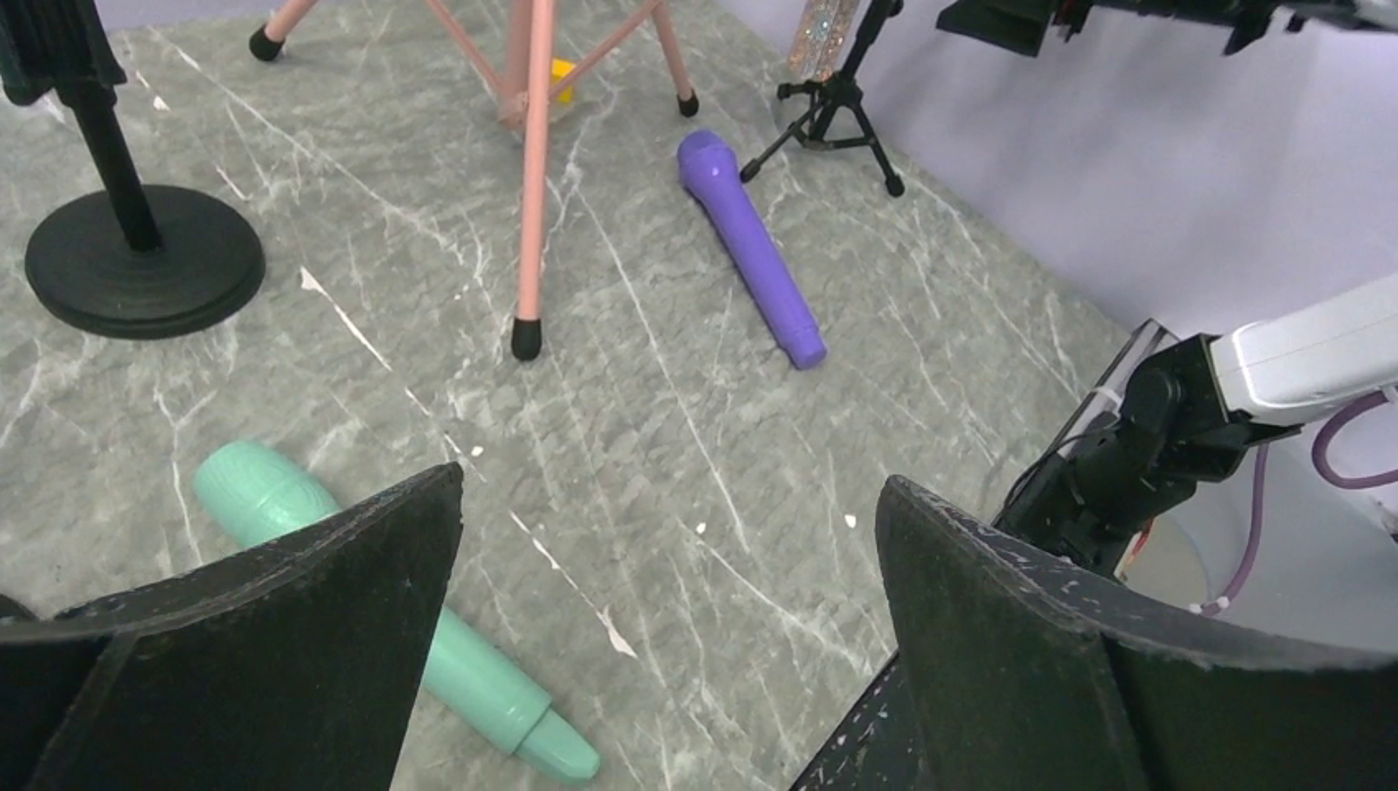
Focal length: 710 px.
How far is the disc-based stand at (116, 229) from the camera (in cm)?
41.9
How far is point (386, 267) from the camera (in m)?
0.48
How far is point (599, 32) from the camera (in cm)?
73.6
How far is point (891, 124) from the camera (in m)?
0.82
